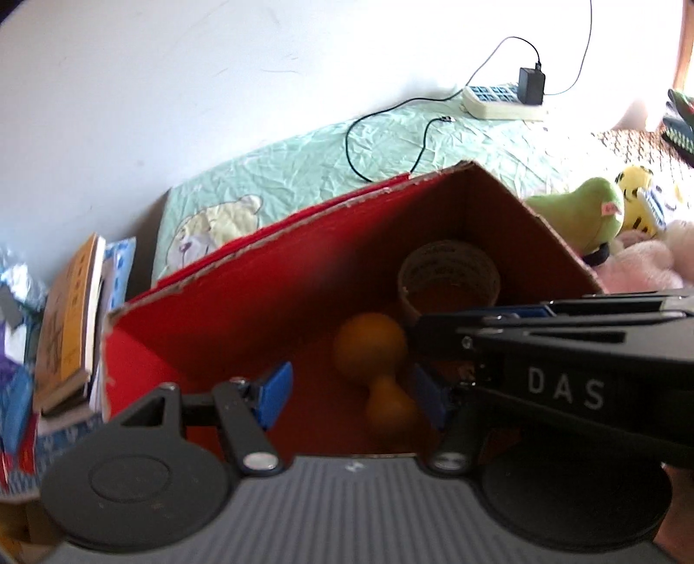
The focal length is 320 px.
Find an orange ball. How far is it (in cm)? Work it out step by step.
Location: (369, 347)
Edges: (350, 380), (388, 316)
Span in the image = √((388 - 350)² + (380 - 316)²) = 74 px
True span ≈ 5.5 cm
Distance = focal length · true span / span in the image = 320 · 5.5 / 74 = 23.8 cm
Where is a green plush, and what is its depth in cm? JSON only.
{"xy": [586, 216], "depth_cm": 21.8}
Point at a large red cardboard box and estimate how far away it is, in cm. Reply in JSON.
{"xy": [266, 300], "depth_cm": 23.9}
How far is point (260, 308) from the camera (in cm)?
24.4
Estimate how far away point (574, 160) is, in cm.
40.6
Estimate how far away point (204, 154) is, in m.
0.49
